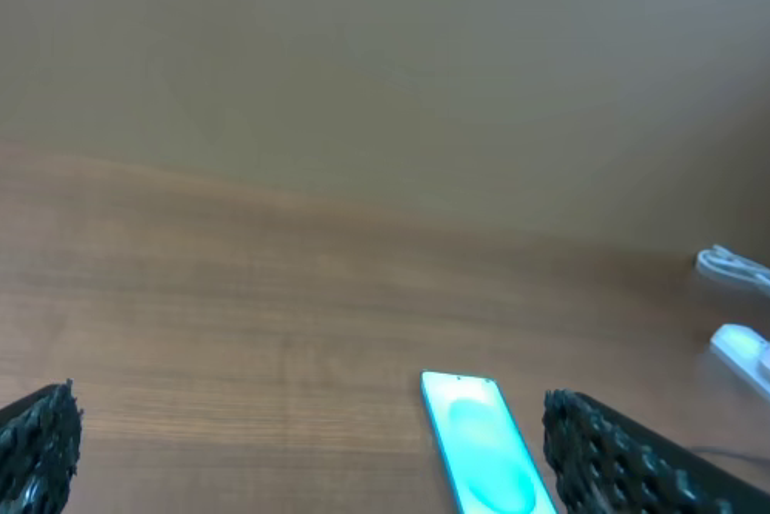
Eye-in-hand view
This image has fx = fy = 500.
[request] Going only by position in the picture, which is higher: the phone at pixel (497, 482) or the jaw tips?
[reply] the jaw tips
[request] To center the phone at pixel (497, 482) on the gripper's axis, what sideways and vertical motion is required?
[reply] right: 4.7 inches, down: 8.7 inches
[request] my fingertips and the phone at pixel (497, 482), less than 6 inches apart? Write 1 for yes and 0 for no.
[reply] 0
